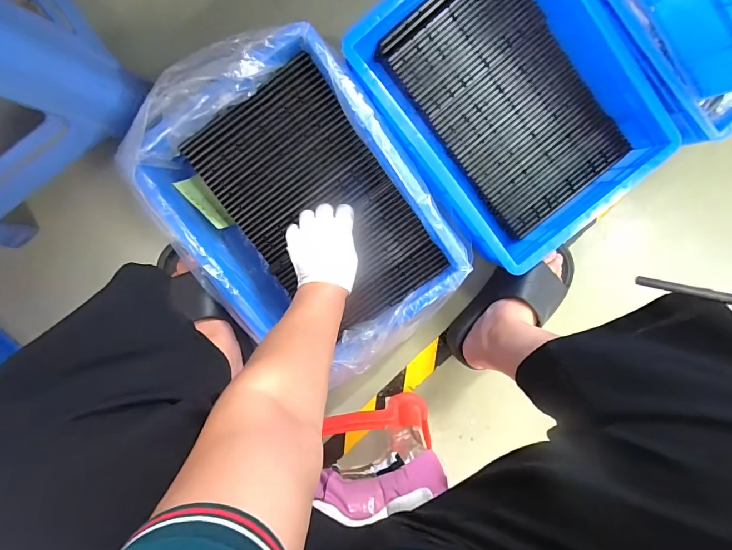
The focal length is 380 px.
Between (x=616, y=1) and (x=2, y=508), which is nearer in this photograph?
(x=2, y=508)

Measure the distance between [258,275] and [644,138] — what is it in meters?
0.637

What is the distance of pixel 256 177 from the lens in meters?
0.552

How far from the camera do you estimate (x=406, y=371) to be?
68.1cm

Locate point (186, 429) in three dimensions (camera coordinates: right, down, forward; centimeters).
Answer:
(-13.6, 11.7, 28.7)

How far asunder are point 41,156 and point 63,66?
10.8 cm

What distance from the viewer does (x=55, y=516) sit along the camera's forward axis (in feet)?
0.735

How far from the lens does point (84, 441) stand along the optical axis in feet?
0.798

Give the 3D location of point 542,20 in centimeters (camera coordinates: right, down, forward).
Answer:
(26.9, -38.8, 57.8)

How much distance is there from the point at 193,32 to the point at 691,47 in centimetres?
69.0

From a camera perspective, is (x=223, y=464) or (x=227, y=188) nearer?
(x=223, y=464)

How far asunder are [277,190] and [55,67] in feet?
0.906

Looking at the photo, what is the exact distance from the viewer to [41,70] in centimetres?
41.2

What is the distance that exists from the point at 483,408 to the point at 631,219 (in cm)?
47.3

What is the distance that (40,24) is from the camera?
0.399m

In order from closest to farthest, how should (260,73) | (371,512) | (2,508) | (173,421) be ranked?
1. (2,508)
2. (173,421)
3. (371,512)
4. (260,73)

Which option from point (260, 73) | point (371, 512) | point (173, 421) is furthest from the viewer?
point (260, 73)

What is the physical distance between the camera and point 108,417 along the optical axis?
256 millimetres

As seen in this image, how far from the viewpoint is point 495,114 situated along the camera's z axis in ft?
1.949

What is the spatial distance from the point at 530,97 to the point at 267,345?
1.797 feet

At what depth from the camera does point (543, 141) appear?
60.6cm

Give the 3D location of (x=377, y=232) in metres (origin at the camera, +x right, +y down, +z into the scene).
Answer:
(0.018, -0.063, 0.565)

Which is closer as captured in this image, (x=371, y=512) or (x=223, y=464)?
(x=223, y=464)
